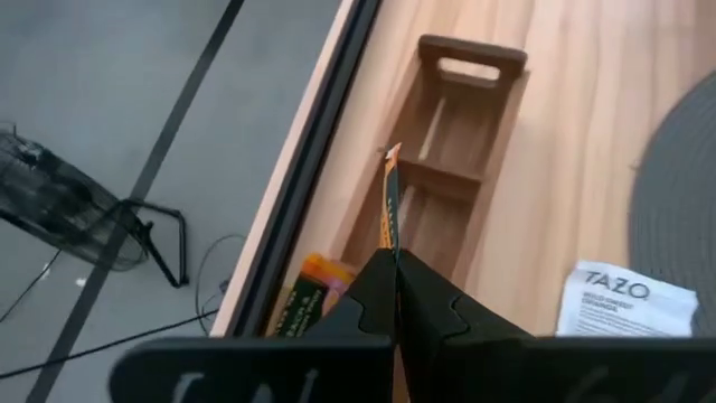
Prompt: For the surface at (191, 153) and the tray at pixel (454, 168), which is farther from the camera?
Response: surface at (191, 153)

Prompt: Estimate the true distance between the surface at (651, 31) and the tray at pixel (454, 168). In m, please. No need to be exact. Just the number.
Response: 0.2

Prompt: What distance is the surface at (205, 169) from the camera at (m)? No need to be exact. Just the number.
Response: 1.3

Prompt: Could you tell me how far apart the surface at (205, 169) and the surface at (17, 127) really are (m)? No need to be exact. Just the number.
Response: 1.0

Prompt: Please tell me the depth of the surface at (380, 156) as seen from the camera. In m, please. No need to be exact. Just the number.
Response: 0.2

